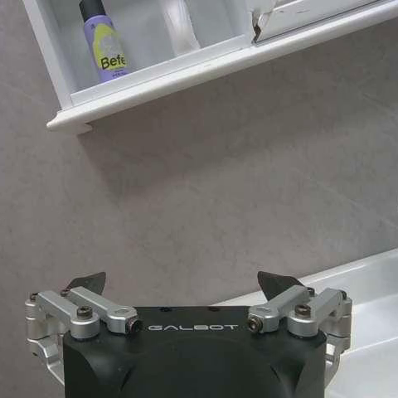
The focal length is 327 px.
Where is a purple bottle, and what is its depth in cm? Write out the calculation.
Position in the image: (102, 42)
Edges: (88, 42), (116, 33)
Apparent size = sqrt((116 - 88)^2 + (42 - 33)^2) = 29 px
True size: about 3.2 cm
Distance from the camera = focal length * true size / apparent size = 327 * 3.2 / 29 = 36.1 cm
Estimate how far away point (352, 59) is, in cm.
39.1
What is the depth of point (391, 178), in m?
0.414
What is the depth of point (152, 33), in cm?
37.9
